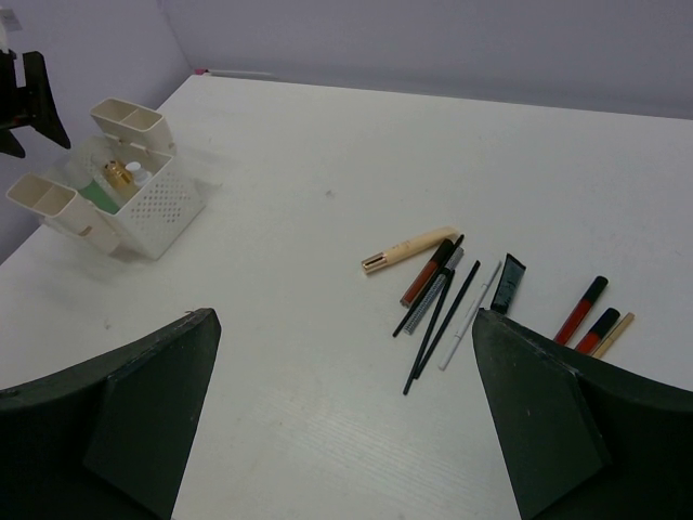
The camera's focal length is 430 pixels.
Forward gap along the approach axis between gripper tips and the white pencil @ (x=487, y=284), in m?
about 0.216 meters
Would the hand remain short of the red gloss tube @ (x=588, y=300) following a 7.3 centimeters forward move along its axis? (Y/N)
Y
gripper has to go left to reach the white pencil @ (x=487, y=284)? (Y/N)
N
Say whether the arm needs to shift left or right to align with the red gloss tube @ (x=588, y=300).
right
